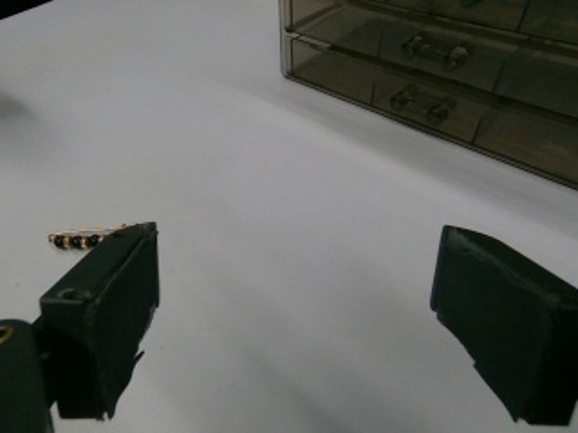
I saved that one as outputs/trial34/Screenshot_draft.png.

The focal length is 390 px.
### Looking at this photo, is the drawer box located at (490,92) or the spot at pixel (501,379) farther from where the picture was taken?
The drawer box located at (490,92)

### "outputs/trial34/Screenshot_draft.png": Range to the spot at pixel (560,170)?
22.4 centimetres

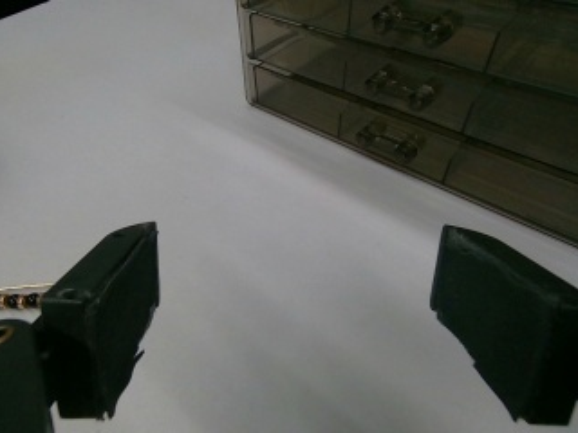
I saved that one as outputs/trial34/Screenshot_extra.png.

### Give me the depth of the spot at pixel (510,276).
7.7 centimetres

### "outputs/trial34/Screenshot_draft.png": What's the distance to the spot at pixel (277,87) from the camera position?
30.8 centimetres

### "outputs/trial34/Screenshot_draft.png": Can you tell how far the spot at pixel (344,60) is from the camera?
27.2 centimetres

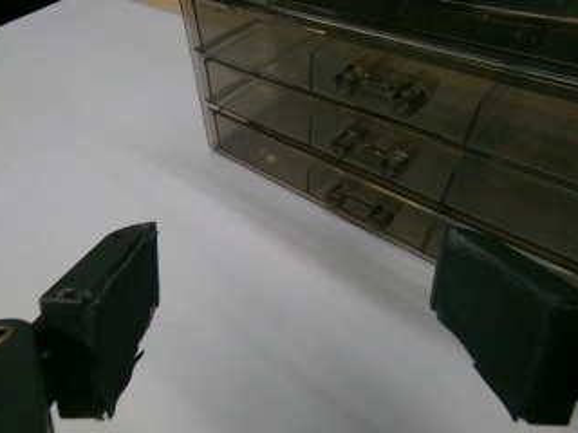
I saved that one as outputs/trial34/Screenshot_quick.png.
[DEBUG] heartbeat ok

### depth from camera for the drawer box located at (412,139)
17.1 centimetres

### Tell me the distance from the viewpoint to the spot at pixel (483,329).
8.4 centimetres

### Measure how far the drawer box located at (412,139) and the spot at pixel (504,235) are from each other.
5.6 centimetres

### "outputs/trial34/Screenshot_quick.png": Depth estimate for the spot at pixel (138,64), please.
35.8 centimetres

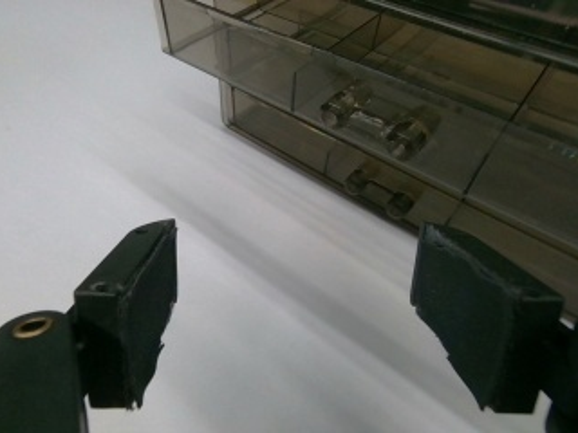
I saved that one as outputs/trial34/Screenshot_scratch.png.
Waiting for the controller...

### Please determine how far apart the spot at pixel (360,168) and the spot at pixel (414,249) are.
5.1 centimetres

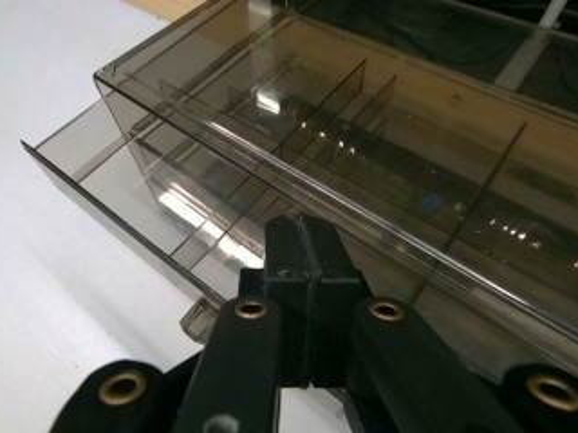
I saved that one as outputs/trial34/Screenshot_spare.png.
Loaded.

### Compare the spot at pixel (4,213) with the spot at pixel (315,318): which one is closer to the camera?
The spot at pixel (315,318)

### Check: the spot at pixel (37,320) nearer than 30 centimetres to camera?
Yes

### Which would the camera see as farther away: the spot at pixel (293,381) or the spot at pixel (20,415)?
The spot at pixel (20,415)

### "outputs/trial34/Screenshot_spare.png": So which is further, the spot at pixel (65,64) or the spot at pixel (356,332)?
The spot at pixel (65,64)

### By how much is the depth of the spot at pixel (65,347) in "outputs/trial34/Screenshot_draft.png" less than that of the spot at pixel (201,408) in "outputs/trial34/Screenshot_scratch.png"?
9.3 centimetres

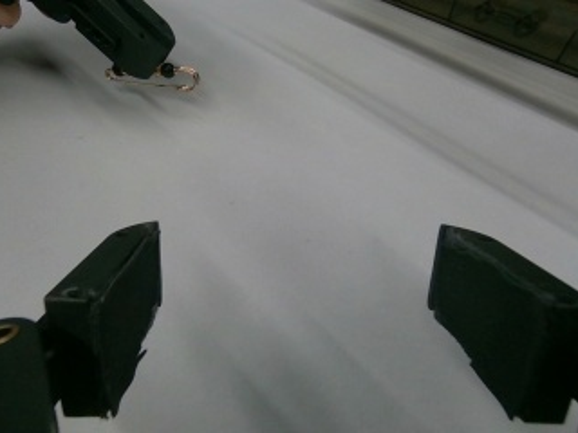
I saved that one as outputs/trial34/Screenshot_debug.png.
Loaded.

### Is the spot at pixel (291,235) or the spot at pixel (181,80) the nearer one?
The spot at pixel (291,235)

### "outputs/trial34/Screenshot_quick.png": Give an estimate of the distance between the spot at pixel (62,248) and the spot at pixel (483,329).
21.7 centimetres

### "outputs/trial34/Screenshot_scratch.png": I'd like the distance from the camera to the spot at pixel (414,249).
20.9 centimetres

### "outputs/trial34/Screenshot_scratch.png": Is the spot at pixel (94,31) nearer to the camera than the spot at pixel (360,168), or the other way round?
The spot at pixel (360,168)

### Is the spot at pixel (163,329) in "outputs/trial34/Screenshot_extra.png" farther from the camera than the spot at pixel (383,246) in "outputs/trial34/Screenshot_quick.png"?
No

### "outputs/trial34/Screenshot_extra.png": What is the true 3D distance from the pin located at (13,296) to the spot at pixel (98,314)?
16.4 centimetres

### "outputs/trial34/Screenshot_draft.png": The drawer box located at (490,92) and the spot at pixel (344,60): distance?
9.5 centimetres

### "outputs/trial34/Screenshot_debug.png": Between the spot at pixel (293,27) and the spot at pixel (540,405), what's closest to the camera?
The spot at pixel (540,405)

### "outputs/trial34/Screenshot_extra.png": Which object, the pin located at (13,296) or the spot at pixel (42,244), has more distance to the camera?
The spot at pixel (42,244)

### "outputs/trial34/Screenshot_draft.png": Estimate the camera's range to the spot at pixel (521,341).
7.4 centimetres

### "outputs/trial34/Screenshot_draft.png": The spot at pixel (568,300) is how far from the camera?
6.8 centimetres

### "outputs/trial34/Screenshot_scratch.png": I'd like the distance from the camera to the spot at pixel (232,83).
17.5 centimetres

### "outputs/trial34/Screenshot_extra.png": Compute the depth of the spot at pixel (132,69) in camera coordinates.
34.6 centimetres

